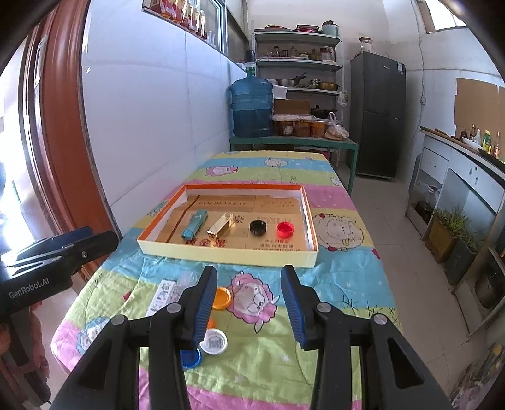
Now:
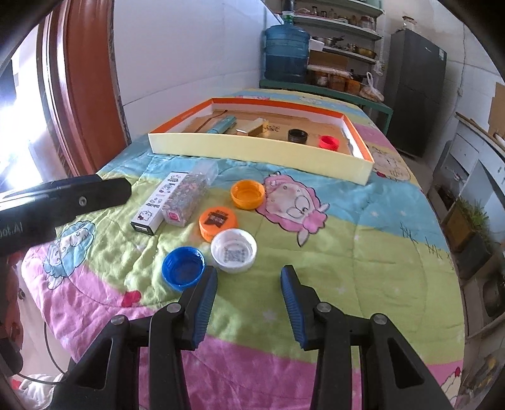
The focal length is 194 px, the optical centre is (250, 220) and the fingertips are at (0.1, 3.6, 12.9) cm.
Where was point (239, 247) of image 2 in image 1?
[217, 338]
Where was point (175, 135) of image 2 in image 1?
[160, 244]
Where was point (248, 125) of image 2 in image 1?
[216, 224]
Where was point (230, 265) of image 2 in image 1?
[213, 350]
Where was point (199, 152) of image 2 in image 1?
[181, 257]
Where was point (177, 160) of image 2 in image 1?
[165, 265]
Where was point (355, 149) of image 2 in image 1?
[308, 230]
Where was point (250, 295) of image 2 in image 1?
[227, 366]
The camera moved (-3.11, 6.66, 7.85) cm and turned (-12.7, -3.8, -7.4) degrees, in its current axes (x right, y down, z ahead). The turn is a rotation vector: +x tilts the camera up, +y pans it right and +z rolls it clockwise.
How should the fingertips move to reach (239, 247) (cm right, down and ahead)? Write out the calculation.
In image 1: (217, 338)
Lens distortion: too large to triangulate
Estimated depth ≈ 13.7 cm
Right of the camera = (x - centre x) · depth / focal length = (239 - 250) · 13.7 / 194 = -0.8 cm
Down from the camera = (y - centre y) · depth / focal length = (247 - 220) · 13.7 / 194 = 1.9 cm
Offset = (right, down, depth) - fingertips = (-0.8, 1.9, 13.7) - (0.1, 3.6, 12.9) = (-0.9, -1.7, 0.8) cm
Between the fingers? maybe
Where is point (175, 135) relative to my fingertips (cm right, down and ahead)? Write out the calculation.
In image 1: (160, 244)
Lens distortion: too large to triangulate
Estimated depth ≈ 22.3 cm
Right of the camera ≈ -9.8 cm
Down from the camera ≈ -11.1 cm
Offset = (right, down, depth) - fingertips = (-9.8, -11.1, 22.3) - (0.1, 3.6, 12.9) = (-9.9, -14.7, 9.4) cm
Between the fingers? no
